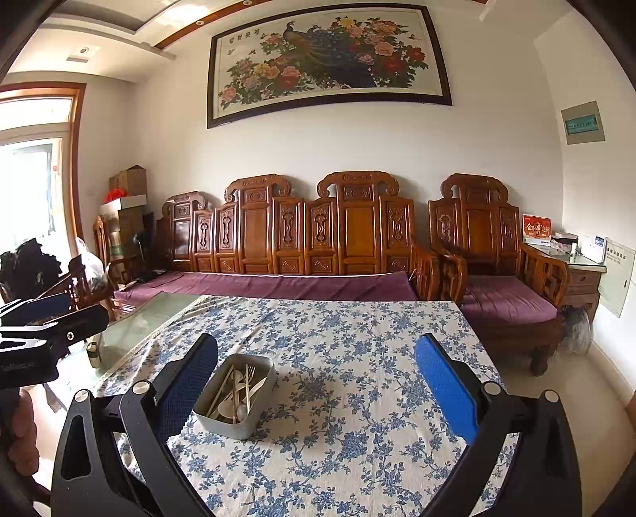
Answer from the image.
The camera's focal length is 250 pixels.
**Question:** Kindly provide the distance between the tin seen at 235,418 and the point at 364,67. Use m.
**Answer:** 1.91 m

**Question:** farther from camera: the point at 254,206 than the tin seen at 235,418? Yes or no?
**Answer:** Yes

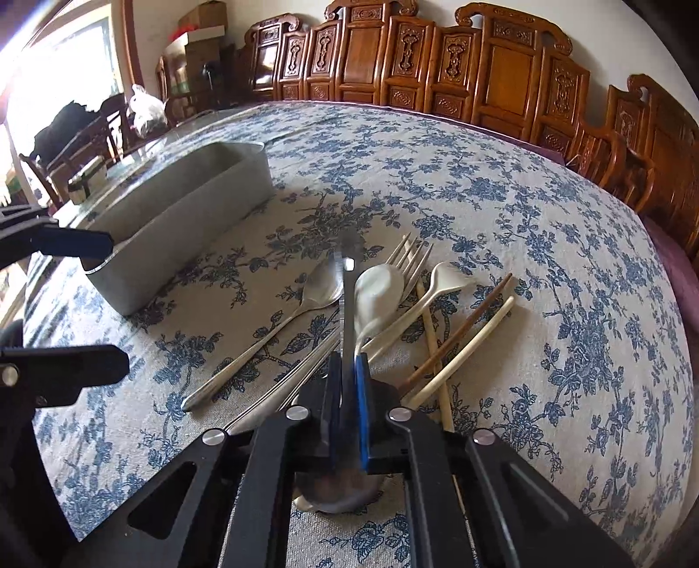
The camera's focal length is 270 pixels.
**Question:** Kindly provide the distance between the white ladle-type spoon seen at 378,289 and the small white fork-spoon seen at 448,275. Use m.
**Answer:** 0.04 m

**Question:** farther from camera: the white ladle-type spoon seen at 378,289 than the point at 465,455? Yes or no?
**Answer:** Yes

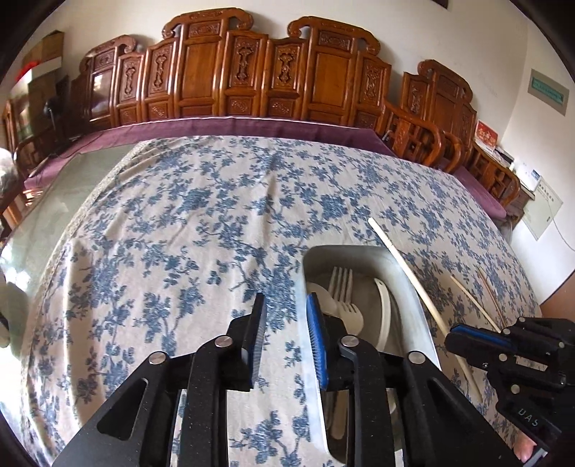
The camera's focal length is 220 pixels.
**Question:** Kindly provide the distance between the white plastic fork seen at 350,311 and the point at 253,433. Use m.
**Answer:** 0.16 m

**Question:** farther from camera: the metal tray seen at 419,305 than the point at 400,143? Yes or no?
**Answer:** No

